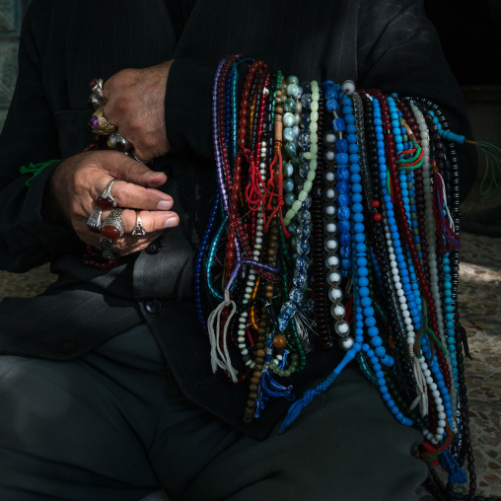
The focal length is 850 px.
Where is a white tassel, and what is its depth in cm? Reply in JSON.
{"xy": [216, 337], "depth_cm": 108.3}
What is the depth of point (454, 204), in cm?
105.0
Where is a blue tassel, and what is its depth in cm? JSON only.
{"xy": [316, 392], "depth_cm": 107.3}
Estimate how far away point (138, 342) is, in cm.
113.5
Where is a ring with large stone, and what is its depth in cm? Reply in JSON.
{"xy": [113, 224], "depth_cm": 106.1}
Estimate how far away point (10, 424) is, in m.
1.060
